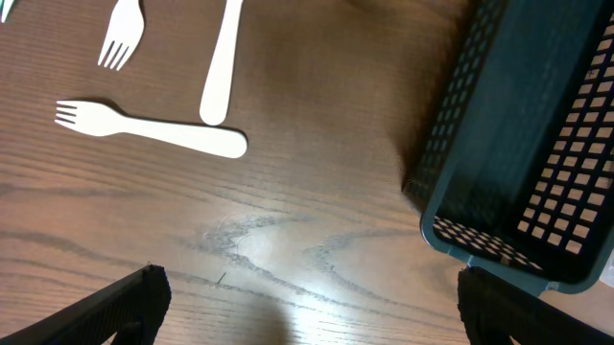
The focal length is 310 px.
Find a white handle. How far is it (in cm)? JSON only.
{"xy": [218, 142], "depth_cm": 26.6}
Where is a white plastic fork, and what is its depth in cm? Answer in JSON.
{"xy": [86, 116], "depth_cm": 25.8}
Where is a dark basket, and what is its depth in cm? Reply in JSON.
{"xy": [508, 188], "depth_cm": 28.3}
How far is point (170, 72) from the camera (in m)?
0.26
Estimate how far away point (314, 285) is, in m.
0.29
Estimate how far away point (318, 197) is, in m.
0.28
